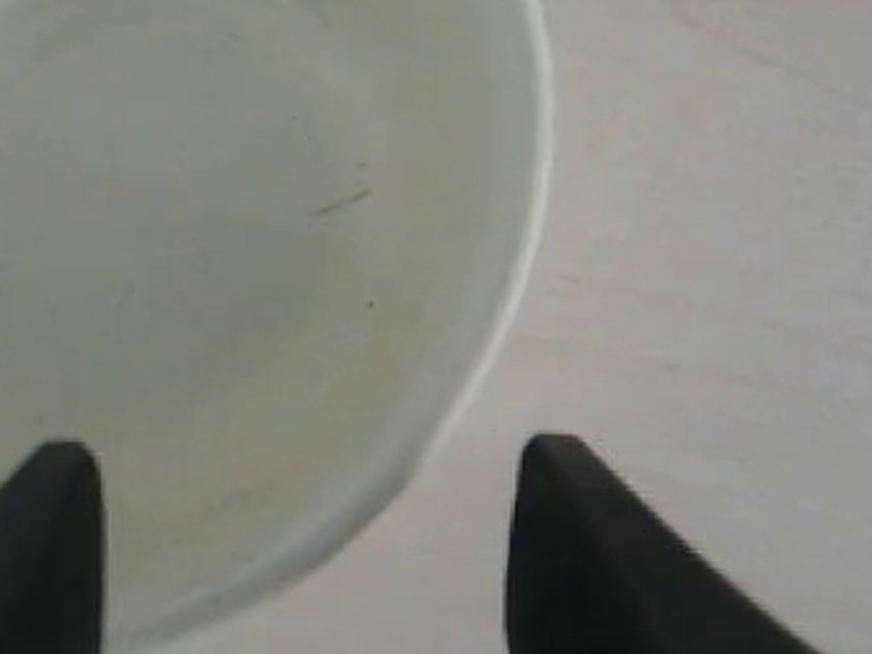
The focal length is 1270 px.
The white bowl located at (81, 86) lies ahead of the gripper tips, along the gripper axis, by eleven centimetres.
Measured sideways from the fingers, the position of the white bowl is four centimetres to the left.
In the wrist camera image, pointing straight at the white bowl requires the gripper to move up.
